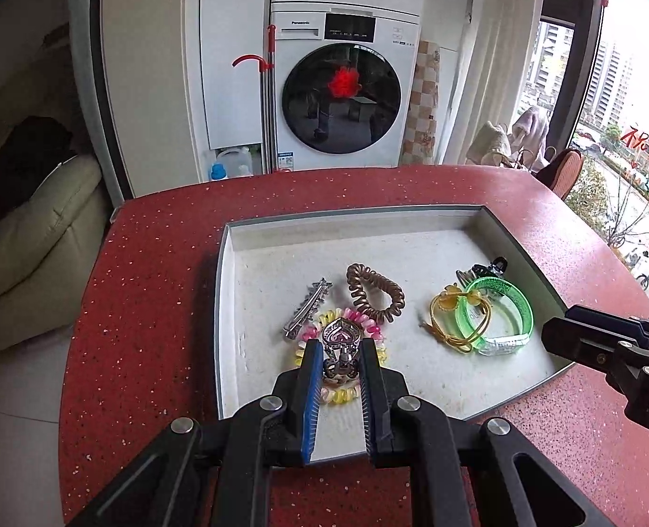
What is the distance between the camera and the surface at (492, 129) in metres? 0.761m
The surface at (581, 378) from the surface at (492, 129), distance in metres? 0.855m
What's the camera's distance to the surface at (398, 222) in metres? 0.299m
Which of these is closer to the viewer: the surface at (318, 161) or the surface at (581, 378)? the surface at (581, 378)
